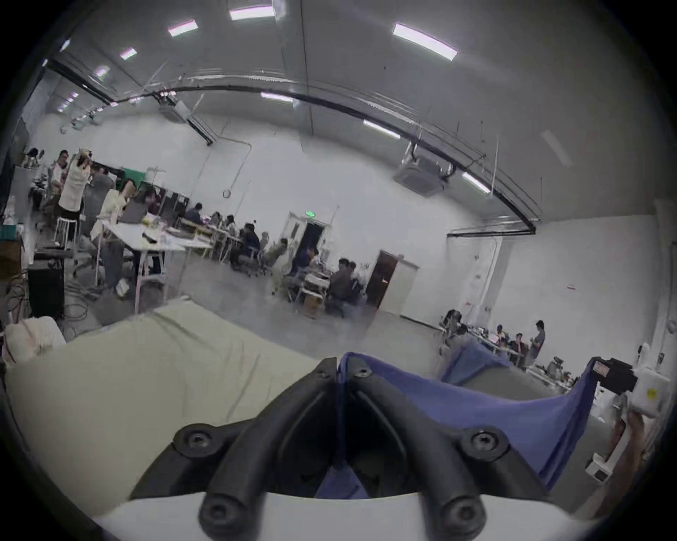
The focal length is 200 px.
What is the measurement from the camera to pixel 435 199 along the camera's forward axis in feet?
23.845

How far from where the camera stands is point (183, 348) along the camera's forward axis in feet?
2.450

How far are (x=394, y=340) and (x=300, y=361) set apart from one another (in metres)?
3.588

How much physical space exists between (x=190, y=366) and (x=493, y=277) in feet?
28.482

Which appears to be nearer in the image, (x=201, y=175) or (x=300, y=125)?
(x=300, y=125)

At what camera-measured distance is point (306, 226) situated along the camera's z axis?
7.036 metres

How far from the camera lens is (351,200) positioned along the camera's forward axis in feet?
23.231

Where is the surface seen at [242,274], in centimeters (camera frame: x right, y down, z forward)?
(-230.2, 8.9, 445.1)

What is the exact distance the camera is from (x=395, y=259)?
7.351 metres

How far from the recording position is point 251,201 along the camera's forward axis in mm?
6782

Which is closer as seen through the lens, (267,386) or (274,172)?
(267,386)

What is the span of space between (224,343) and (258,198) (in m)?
7.015

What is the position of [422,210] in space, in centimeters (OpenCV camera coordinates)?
(328.7, -238.7, 727.9)

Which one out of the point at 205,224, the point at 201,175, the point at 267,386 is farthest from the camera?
the point at 201,175

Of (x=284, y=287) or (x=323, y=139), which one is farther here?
(x=323, y=139)

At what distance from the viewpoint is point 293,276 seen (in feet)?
12.971

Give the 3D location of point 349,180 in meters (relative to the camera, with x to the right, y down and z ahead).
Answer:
(0.400, -3.410, 7.025)

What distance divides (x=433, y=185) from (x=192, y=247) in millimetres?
4224

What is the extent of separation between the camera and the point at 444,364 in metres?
1.271

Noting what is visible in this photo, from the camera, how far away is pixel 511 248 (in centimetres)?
627.2

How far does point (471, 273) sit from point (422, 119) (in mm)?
6513

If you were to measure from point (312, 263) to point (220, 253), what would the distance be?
8.228 feet

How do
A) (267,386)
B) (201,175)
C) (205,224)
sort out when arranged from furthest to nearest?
1. (201,175)
2. (205,224)
3. (267,386)
